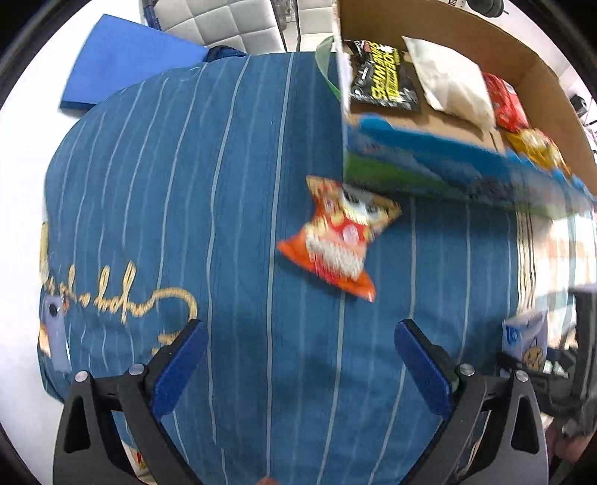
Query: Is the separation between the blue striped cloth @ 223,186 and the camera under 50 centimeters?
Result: Yes
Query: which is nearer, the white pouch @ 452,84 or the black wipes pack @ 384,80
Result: white pouch
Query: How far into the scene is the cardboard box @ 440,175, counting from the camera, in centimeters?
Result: 14.6
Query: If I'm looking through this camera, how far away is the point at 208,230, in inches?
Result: 8.5
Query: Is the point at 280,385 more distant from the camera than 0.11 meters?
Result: Yes
